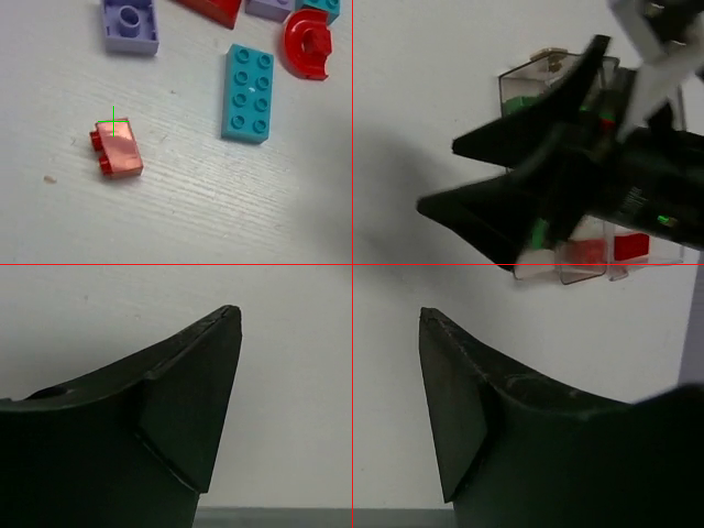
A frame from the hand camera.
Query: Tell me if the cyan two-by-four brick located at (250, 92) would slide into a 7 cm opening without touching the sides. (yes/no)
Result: Yes
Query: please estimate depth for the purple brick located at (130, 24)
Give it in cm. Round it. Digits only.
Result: 28
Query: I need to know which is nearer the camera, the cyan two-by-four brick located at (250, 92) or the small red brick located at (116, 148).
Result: small red brick
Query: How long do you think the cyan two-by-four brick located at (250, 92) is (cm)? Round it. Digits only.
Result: 7
